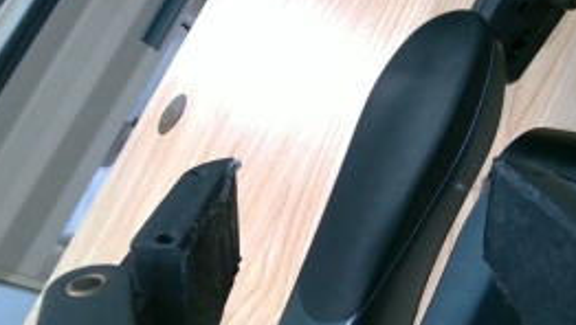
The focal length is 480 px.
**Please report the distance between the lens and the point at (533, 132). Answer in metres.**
Roughly 0.198 m.

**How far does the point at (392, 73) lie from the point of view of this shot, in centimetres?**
Approximately 14.0 cm.

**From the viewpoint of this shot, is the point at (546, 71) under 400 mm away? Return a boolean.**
true

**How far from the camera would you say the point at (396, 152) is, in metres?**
I'd estimate 0.128 m.

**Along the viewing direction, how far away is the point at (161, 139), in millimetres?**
I'd estimate 505 mm.

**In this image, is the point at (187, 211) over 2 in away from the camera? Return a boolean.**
true

